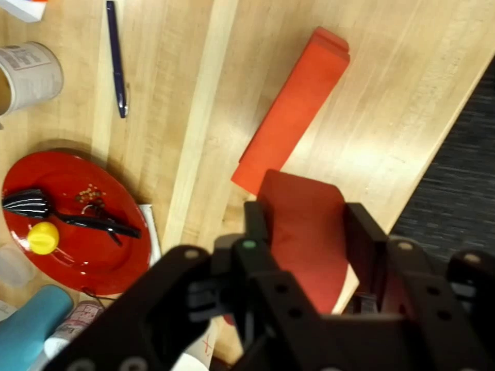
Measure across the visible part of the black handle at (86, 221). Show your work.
Actual size ≈ 13.0 cm
Opposite edges: (56, 215), (140, 232)
Size in pixels = sqrt((140 - 56)^2 + (232 - 215)^2) = 86 px
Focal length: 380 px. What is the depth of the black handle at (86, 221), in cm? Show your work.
Distance = focal length * actual size / size in pixels = 380 * 13.0 / 86 = 57.4 cm
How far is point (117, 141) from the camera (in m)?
0.510
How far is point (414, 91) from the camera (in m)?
0.398
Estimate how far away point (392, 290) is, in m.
0.114
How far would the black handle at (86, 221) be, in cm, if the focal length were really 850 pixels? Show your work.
Distance = focal length * actual size / size in pixels = 850 * 13.0 / 86 = 128.5 cm
